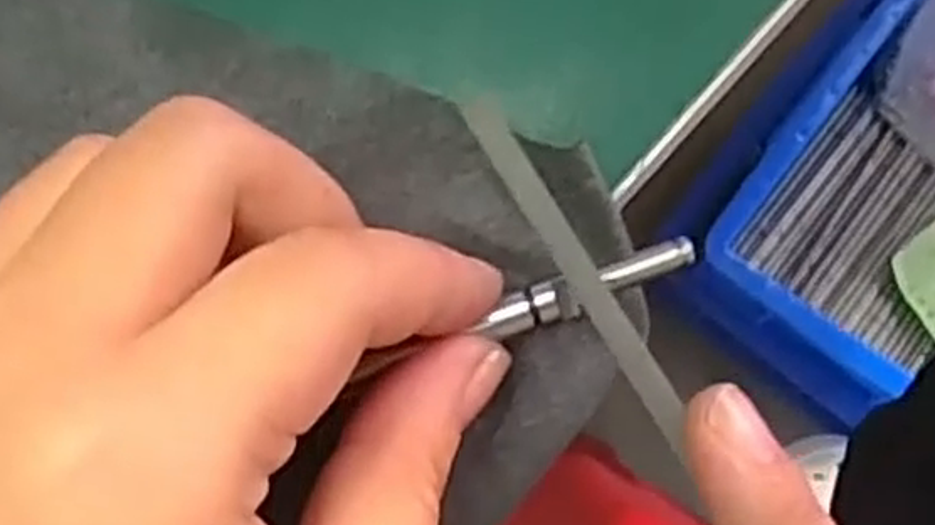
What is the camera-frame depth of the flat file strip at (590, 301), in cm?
17.7
